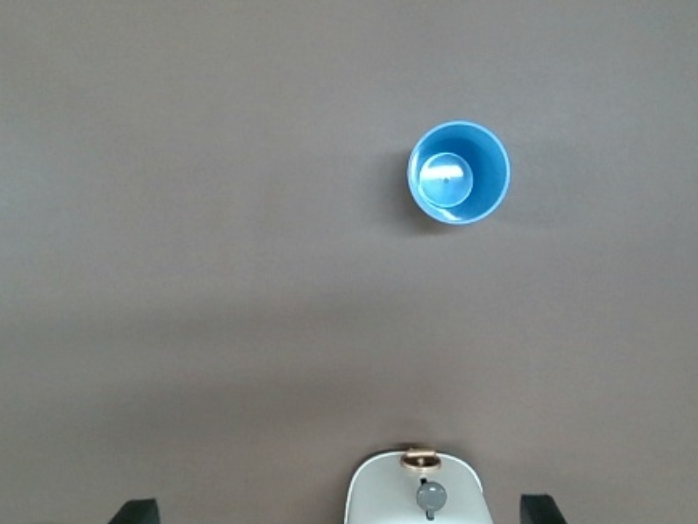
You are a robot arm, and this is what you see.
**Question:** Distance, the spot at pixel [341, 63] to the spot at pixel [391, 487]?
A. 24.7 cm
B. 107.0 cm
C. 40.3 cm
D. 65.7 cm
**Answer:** C. 40.3 cm

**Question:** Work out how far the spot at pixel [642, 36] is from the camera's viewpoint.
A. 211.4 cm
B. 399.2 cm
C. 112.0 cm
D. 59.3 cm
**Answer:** D. 59.3 cm

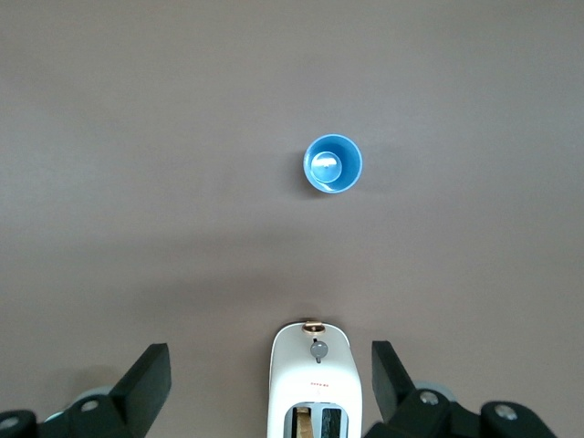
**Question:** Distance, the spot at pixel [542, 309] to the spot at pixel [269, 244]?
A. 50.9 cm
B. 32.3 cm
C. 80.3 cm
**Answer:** A. 50.9 cm

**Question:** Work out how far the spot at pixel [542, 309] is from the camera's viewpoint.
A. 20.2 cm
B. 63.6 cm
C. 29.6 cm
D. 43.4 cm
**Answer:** B. 63.6 cm

